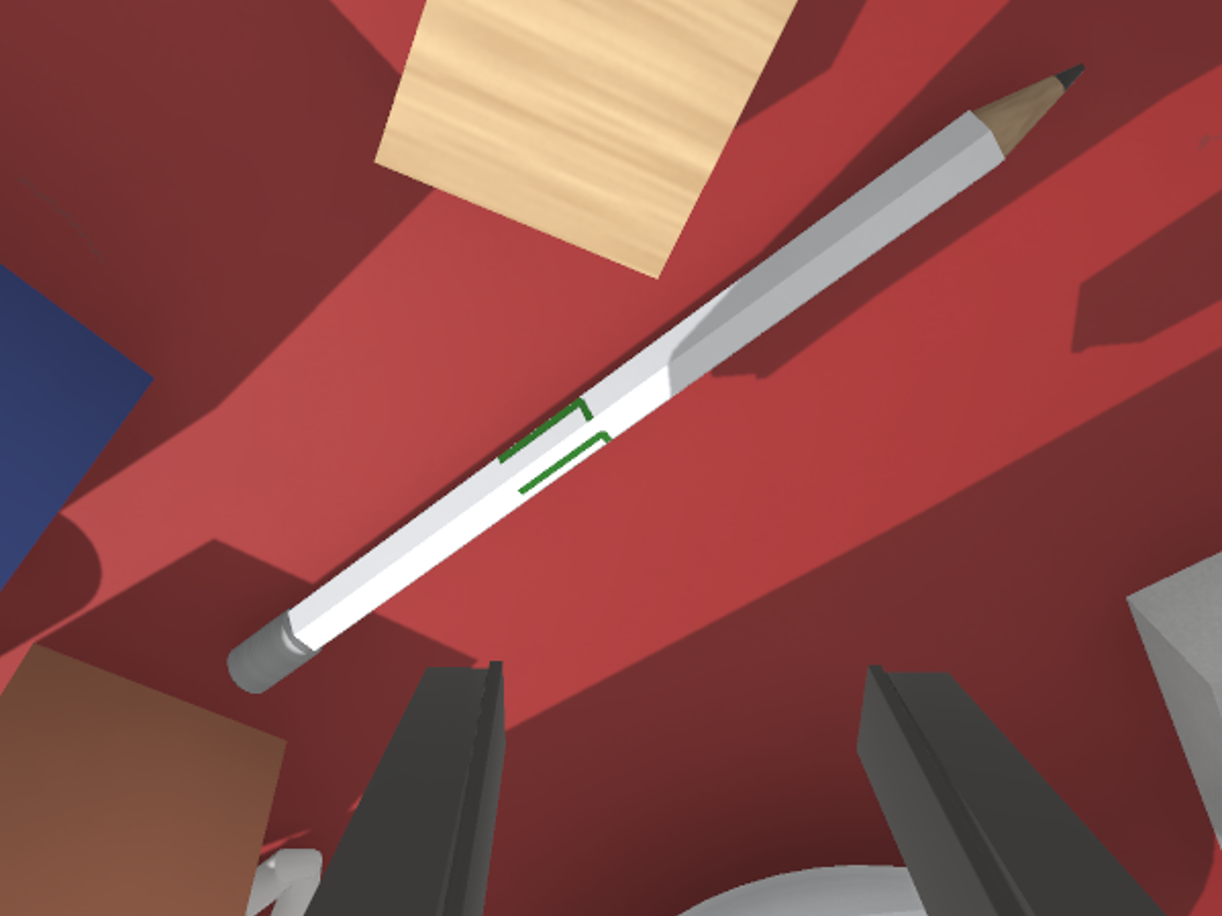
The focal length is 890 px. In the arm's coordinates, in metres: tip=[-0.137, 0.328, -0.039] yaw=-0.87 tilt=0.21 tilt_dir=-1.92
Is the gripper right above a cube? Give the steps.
Cube: at (584, 98)
Where the gripper would land: (623, 476)
Error right in the image ≈ -0.008 m
Error up in the image ≈ 0.057 m
Image right, in the arm's axes = (cos(yaw), sin(yaw)) = (cos(-0.87), sin(-0.87)) = (0.645, -0.764)
Image up, in the arm's axes = (-sin(yaw), cos(yaw)) = (0.764, 0.645)
Move = error right · image right + error up · image up = -0.008 · (0.645, -0.764) + 0.057 · (0.764, 0.645) = (0.038, 0.043) m
Target = tip + move = (-0.137, 0.328) + (0.038, 0.043) = (-0.099, 0.371) m
Length of the move = √(0.038² + 0.043²) = 0.057 m
Lined up (within 0.02 m)? 0.057 ≥ 0.02, so no
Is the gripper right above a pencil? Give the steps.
Pencil: at (653, 376)
Where the gripper would land: (623, 476)
Error right in the image ≈ 0.003 m
Error up in the image ≈ 0.020 m
Image right, in the arm's axes = (cos(yaw), sin(yaw)) = (cos(-0.87), sin(-0.87)) = (0.645, -0.764)
Image up, in the arm's axes = (-sin(yaw), cos(yaw)) = (0.764, 0.645)
Move = error right · image right + error up · image up = 0.003 · (0.645, -0.764) + 0.020 · (0.764, 0.645) = (0.017, 0.011) m
Target = tip + move = (-0.137, 0.328) + (0.017, 0.011) = (-0.120, 0.339) m
Length of the move = √(0.017² + 0.011²) = 0.02025 m
Lined up (within 0.02 m)? 0.02025 ≥ 0.02, so no
